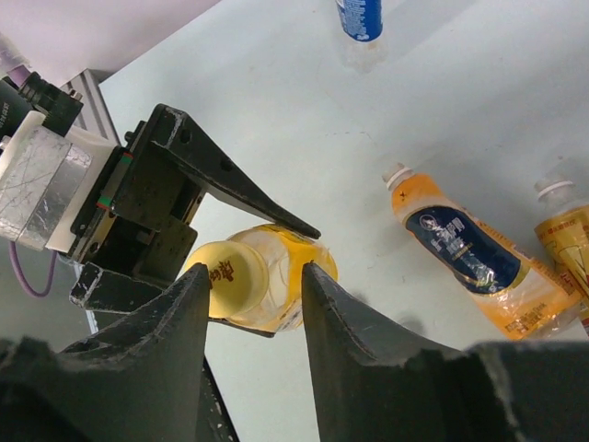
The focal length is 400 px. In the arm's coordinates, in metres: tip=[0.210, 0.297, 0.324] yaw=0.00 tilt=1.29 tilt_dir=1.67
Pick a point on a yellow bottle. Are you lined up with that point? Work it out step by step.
Yellow bottle: at (254, 261)
Spot straight below the gripper: (267, 278)
Error right in the picture ≈ -0.004 m
Error up in the picture ≈ 0.006 m
Picture right, in the arm's axes = (cos(yaw), sin(yaw)) = (cos(0.00), sin(0.00)) = (1.000, 0.000)
Picture up, in the arm's axes = (-sin(yaw), cos(yaw)) = (0.000, 1.000)
Move = error right × picture right + error up × picture up = -0.004 × (1.000, 0.000) + 0.006 × (0.000, 1.000) = (-0.004, 0.006) m
New position = tip + move = (0.210, 0.297) + (-0.004, 0.006) = (0.206, 0.303) m
Distance to move = √((-0.004)² + 0.006²) = 0.007 m
Lined up (within 0.02 m)? 0.007 < 0.02, so yes
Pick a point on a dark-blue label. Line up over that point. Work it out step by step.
Dark-blue label: at (484, 266)
Spot straight below the gripper: (267, 278)
Error right in the picture ≈ 0.132 m
Error up in the picture ≈ 0.057 m
Picture right, in the arm's axes = (cos(yaw), sin(yaw)) = (cos(0.00), sin(0.00)) = (1.000, 0.000)
Picture up, in the arm's axes = (-sin(yaw), cos(yaw)) = (0.000, 1.000)
Move = error right × picture right + error up × picture up = 0.132 × (1.000, 0.000) + 0.057 × (0.000, 1.000) = (0.132, 0.057) m
New position = tip + move = (0.210, 0.297) + (0.132, 0.057) = (0.342, 0.354) m
Distance to move = √(0.132² + 0.057²) = 0.144 m
Already lined up (within 0.02 m)? 0.144 ≥ 0.02, so no
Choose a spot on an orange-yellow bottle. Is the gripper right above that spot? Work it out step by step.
Orange-yellow bottle: at (520, 294)
Spot straight below the gripper: (267, 278)
Error right in the picture ≈ 0.155 m
Error up in the picture ≈ 0.030 m (as if seen from straight overhead; perspective puts the point's pixel below the landing spot)
Picture right, in the arm's axes = (cos(yaw), sin(yaw)) = (cos(0.00), sin(0.00)) = (1.000, 0.000)
Picture up, in the arm's axes = (-sin(yaw), cos(yaw)) = (0.000, 1.000)
Move = error right × picture right + error up × picture up = 0.155 × (1.000, 0.000) + 0.030 × (0.000, 1.000) = (0.155, 0.030) m
New position = tip + move = (0.210, 0.297) + (0.155, 0.030) = (0.365, 0.327) m
Distance to move = √(0.155² + 0.030²) = 0.158 m
Lined up (within 0.02 m)? 0.158 ≥ 0.02, so no
